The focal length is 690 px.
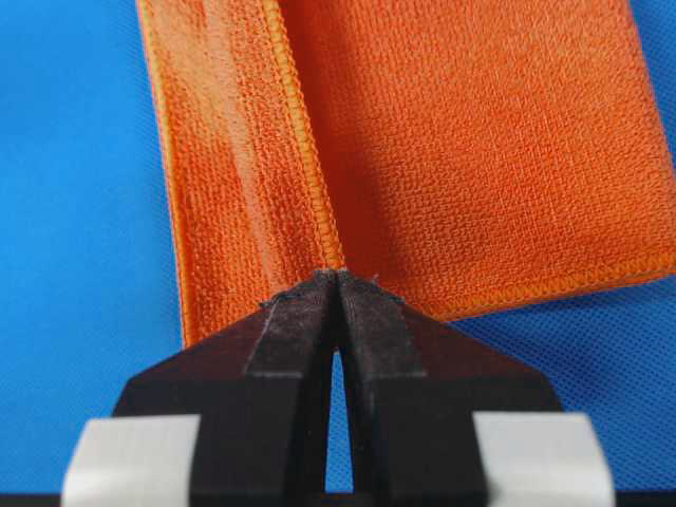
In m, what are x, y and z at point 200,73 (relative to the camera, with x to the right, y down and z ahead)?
(-0.039, -0.055, 0.200)

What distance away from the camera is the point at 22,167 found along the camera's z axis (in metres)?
0.223

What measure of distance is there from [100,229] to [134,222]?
0.011 meters

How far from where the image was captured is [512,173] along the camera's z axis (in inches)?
7.40

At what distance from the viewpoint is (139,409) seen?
84 millimetres

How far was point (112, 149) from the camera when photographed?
217 mm

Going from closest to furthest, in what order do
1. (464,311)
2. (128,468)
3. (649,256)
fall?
1. (128,468)
2. (464,311)
3. (649,256)

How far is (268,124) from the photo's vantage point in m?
0.186

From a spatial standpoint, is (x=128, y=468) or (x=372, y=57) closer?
(x=128, y=468)

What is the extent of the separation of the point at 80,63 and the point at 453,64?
11.9 cm

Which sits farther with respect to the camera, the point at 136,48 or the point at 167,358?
the point at 136,48

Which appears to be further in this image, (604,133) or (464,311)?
(604,133)

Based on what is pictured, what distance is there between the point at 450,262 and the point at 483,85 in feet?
0.170

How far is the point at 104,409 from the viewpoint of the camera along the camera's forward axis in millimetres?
80

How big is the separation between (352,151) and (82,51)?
0.097m

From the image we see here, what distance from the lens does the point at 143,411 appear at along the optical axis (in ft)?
0.277

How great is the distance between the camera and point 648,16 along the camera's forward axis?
0.609 ft

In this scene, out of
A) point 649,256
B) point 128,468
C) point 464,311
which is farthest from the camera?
point 649,256

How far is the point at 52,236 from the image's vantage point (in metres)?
0.219

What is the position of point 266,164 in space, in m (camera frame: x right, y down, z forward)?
(-0.018, -0.027, 0.184)

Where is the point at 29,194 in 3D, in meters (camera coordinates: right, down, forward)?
(-0.099, -0.022, 0.222)

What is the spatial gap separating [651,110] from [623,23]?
0.025m

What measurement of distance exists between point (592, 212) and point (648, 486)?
4.60 inches
